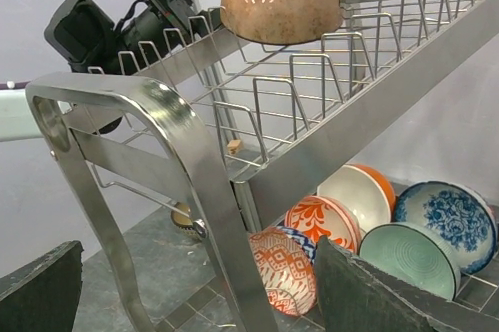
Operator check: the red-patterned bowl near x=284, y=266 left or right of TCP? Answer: Right.
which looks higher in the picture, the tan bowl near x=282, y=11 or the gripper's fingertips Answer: The tan bowl near x=282, y=11.
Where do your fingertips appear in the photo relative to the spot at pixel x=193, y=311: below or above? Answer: Above.
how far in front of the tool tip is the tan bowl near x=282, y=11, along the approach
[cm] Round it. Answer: 30 cm.
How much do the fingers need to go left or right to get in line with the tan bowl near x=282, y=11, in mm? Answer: Right 75 mm.
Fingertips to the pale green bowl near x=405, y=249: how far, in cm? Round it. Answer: 39 cm.
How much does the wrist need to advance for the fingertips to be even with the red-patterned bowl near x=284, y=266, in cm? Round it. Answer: 22 cm.
